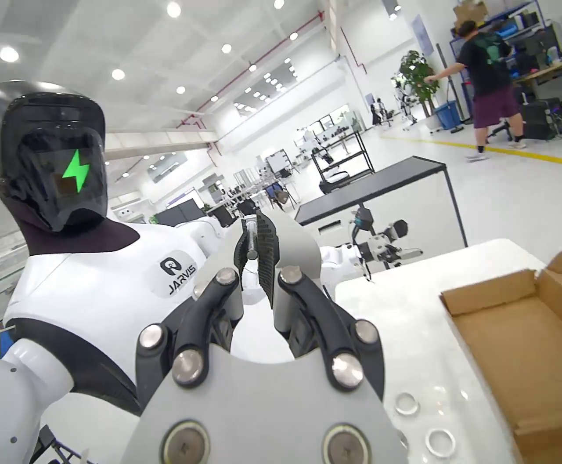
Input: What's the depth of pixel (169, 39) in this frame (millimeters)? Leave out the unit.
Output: 3584
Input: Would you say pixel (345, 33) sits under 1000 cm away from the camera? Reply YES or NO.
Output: YES
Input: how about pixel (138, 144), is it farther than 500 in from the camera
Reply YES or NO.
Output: NO
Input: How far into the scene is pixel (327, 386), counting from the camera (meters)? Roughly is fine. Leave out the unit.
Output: 0.05
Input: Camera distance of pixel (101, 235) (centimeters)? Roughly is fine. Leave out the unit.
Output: 35
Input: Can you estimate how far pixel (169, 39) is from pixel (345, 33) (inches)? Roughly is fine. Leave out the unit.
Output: 164
